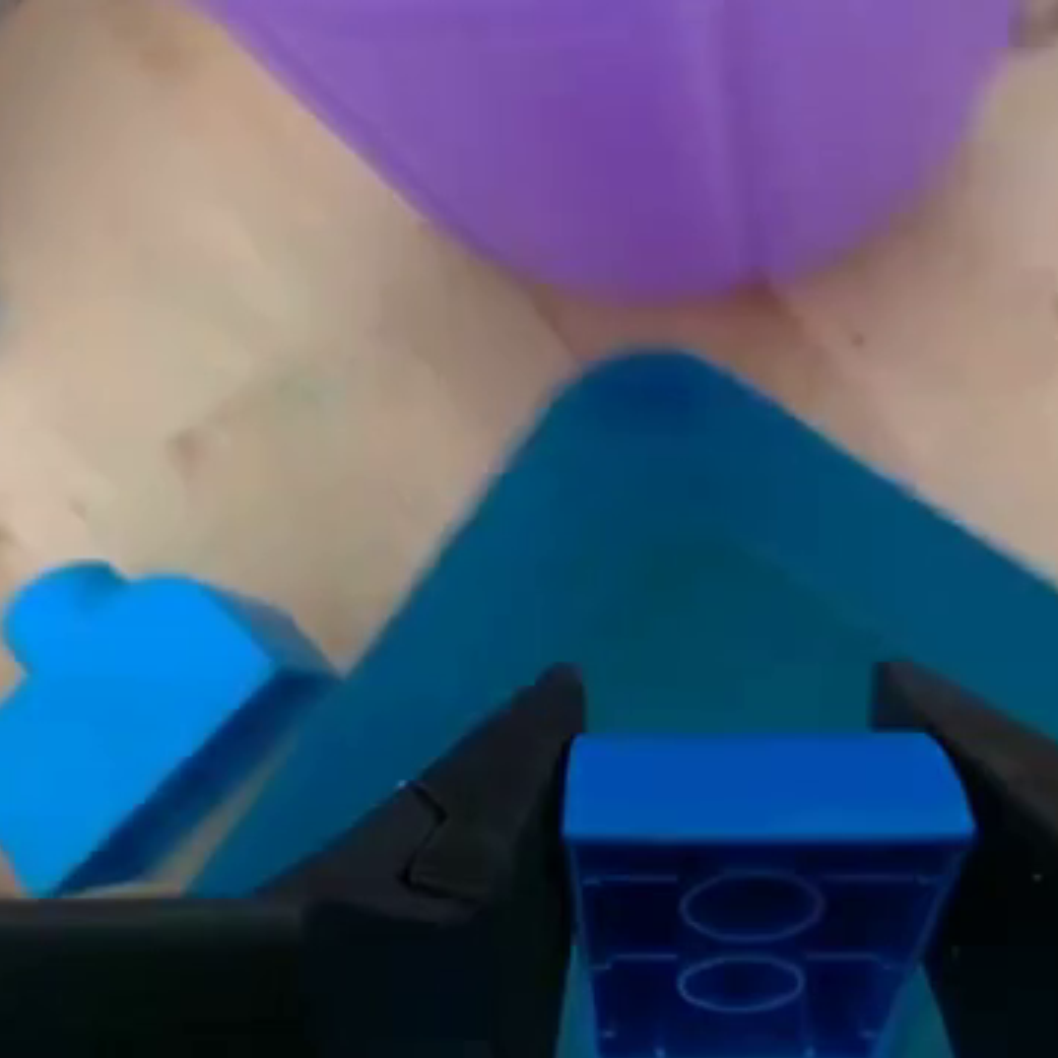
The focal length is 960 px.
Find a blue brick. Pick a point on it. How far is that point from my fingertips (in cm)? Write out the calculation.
Where the fingertips would meet: pixel (726, 699), depth ~ 10.9 cm
Blue brick: pixel (769, 846), depth ~ 6.8 cm
Forward = object depth - fingertip depth = 6.8 - 10.9 = -4.1 cm
Right of the fingertips ~ -0.1 cm
Down from the fingertips ~ 0.4 cm
Distance = sqrt(forward**2 + right**2 + down**2) = sqrt((-4.1)**2 + (-0.1)**2 + 0.4**2) = 4.1 cm
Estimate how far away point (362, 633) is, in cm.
21.5
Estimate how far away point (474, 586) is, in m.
0.178
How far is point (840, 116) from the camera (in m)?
0.140
